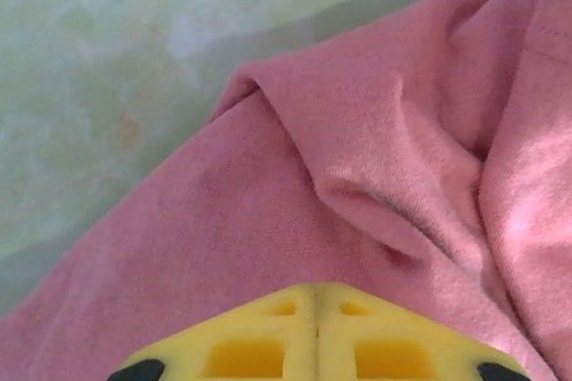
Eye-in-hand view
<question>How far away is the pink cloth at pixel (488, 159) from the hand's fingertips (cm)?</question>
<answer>7.0 cm</answer>
